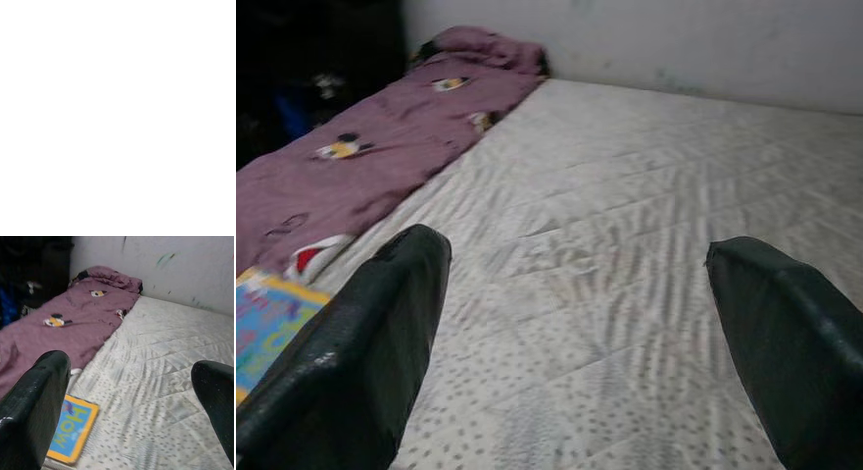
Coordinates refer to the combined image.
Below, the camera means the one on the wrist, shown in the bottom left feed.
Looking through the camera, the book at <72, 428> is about 18.9 in away.
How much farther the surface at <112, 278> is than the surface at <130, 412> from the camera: 33.4 in.
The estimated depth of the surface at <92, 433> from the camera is 19.2 in.
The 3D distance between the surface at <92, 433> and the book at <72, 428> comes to 2.0 in.
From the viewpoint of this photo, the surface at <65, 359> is 3.8 in away.
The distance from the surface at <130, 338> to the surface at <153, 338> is 4.6 in.
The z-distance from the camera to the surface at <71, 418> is 19.7 in.
